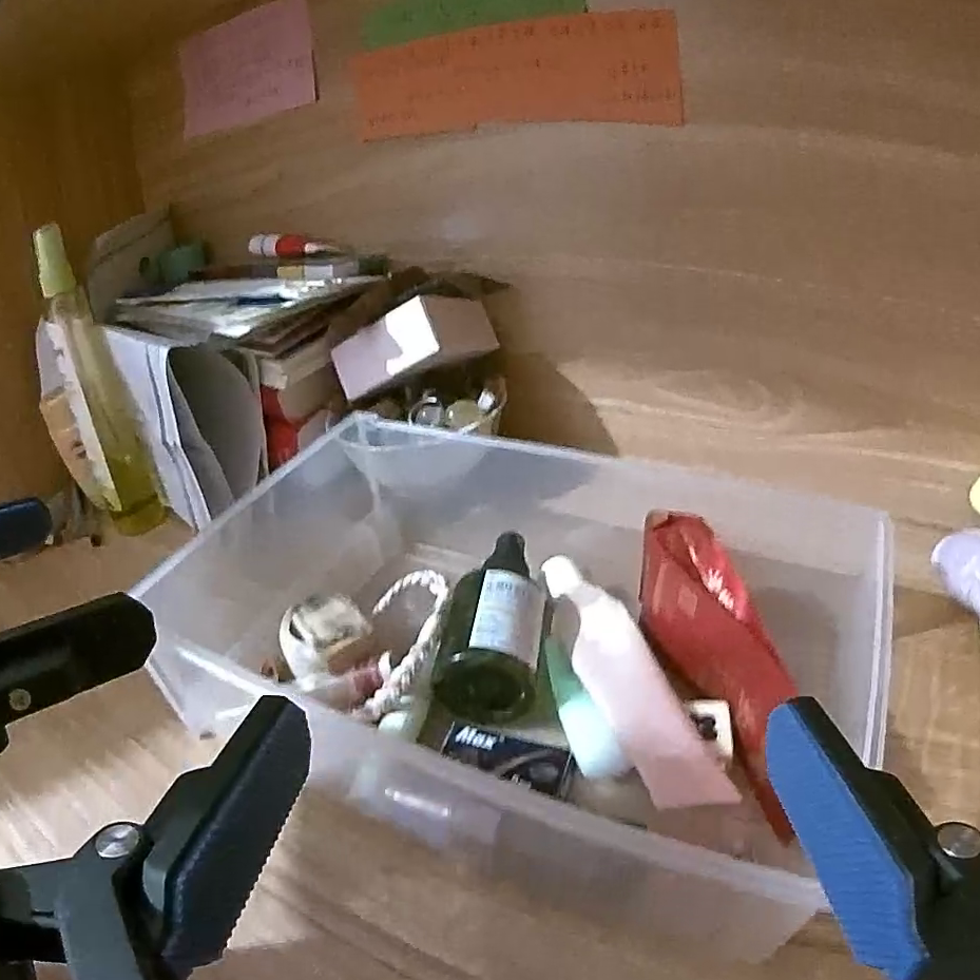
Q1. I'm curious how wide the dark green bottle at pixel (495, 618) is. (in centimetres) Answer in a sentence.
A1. In reality, the dark green bottle at pixel (495, 618) is 3.6 centimetres wide.

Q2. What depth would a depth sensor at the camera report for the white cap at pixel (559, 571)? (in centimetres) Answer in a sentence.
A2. The range from the camera to the white cap at pixel (559, 571) is 30.0 centimetres.

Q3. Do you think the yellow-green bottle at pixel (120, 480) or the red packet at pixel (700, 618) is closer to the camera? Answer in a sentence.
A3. Between the yellow-green bottle at pixel (120, 480) and the red packet at pixel (700, 618), the one more in the foreground is the red packet.

